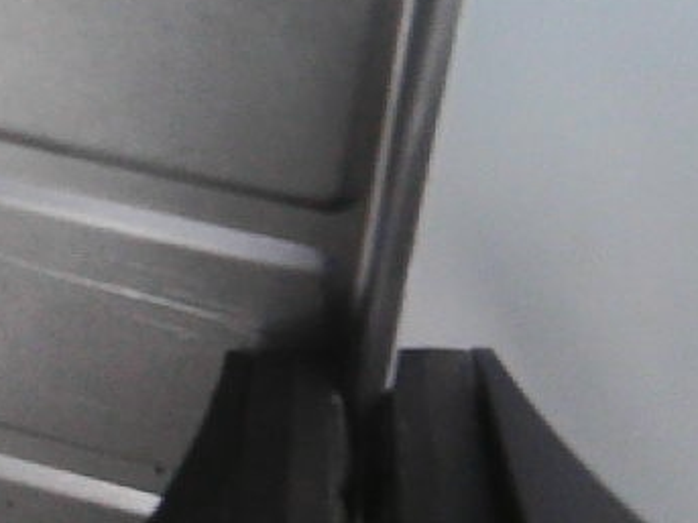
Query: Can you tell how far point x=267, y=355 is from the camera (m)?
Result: 0.106 m.
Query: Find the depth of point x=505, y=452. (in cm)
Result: 8.8 cm.
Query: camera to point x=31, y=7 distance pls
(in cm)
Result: 11.0 cm.
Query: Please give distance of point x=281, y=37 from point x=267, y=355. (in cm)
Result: 3.4 cm.
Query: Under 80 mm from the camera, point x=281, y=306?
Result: No.
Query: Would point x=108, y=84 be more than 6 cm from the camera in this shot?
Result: Yes.
